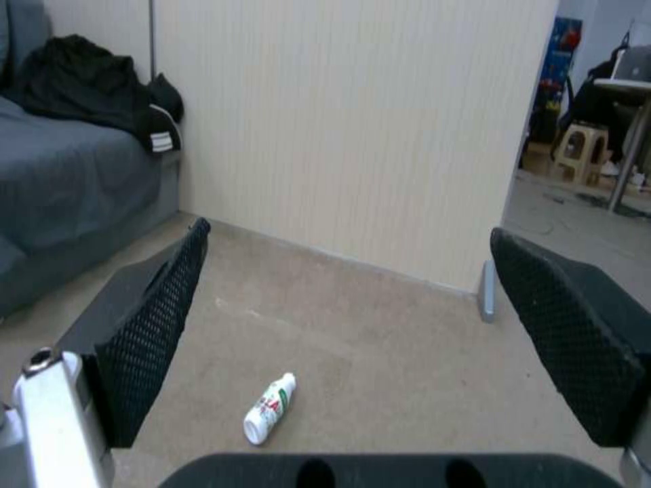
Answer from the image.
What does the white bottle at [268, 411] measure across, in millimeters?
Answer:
52 millimeters
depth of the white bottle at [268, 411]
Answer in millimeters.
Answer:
628 millimeters
